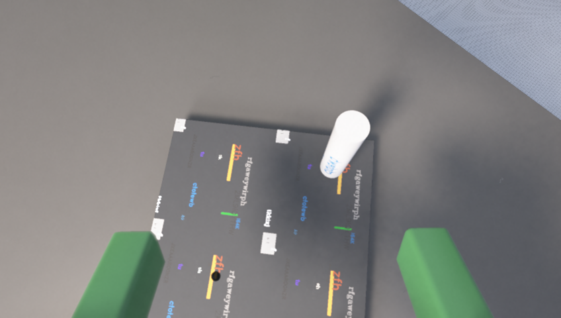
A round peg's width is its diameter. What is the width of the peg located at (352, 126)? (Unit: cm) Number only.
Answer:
1.3
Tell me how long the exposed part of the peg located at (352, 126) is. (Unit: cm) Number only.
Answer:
6.2
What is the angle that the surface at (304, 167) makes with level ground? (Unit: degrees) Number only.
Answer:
0
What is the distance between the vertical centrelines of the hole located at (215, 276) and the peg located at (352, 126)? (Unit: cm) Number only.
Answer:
8.6
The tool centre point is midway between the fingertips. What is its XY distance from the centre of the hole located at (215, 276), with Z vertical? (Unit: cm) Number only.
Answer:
3.8
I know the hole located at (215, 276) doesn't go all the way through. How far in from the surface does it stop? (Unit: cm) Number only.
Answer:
0.8
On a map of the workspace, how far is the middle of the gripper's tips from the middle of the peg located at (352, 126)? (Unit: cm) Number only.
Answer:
5.2
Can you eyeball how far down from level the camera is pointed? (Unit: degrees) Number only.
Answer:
74
